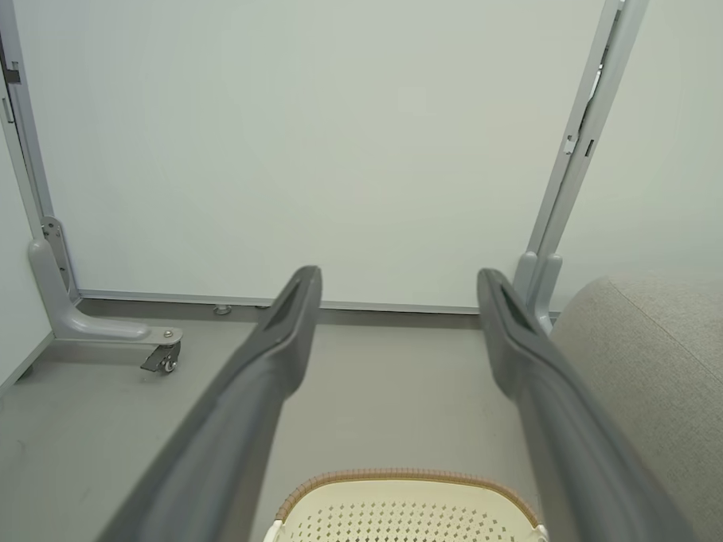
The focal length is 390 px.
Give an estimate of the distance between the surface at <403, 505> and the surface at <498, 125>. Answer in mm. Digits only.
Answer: 642
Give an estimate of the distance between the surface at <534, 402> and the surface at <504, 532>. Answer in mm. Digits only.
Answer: 505
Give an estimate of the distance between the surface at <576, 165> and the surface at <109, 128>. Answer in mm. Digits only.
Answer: 865
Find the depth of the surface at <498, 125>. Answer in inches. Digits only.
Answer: 28
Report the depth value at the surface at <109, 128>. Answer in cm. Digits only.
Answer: 66
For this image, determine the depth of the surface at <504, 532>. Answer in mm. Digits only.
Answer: 458
